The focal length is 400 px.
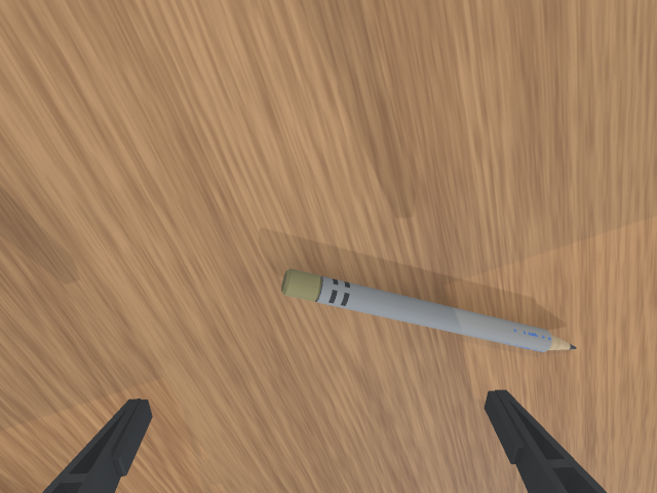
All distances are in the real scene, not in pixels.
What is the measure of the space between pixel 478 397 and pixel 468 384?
1.0 centimetres

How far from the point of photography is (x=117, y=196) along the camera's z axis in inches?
4.57

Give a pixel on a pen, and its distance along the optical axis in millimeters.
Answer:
(418, 311), 136 millimeters

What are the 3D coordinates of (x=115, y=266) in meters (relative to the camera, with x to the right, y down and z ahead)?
(-0.067, 0.006, 0.125)

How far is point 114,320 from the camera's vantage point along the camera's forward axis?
13.4cm

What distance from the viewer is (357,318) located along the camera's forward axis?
0.145 m

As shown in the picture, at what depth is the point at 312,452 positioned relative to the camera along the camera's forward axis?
173 millimetres

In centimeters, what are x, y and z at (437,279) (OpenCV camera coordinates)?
(3.9, 1.2, 14.1)

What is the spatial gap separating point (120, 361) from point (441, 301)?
0.385ft

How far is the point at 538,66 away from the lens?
113 mm

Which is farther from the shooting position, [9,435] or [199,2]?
[9,435]

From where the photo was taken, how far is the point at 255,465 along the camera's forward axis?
0.173 meters

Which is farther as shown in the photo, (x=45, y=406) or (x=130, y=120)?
(x=45, y=406)

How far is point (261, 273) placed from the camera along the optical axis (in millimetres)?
132

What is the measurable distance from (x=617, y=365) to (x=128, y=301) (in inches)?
7.75

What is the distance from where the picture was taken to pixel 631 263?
14.8 centimetres

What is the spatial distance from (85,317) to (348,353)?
3.63 inches

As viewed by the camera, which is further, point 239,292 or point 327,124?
point 239,292
